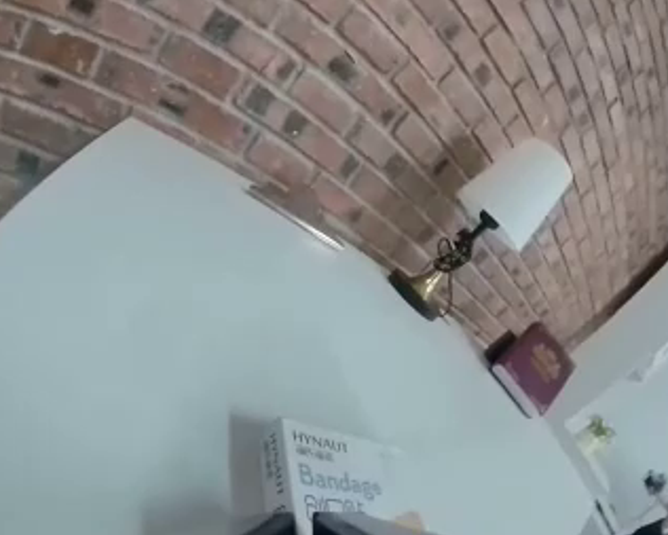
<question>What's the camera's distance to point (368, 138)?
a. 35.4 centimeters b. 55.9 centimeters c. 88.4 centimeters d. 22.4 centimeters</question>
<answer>b</answer>
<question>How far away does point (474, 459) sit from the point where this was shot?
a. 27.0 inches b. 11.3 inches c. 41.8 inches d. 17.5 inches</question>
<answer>b</answer>
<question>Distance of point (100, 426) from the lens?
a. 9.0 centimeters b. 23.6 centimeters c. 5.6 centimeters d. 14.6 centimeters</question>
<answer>a</answer>
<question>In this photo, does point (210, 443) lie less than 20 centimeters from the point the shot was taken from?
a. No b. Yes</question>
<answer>b</answer>
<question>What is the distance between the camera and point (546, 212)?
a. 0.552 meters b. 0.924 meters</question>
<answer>a</answer>
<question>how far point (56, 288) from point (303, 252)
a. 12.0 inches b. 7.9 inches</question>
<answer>a</answer>
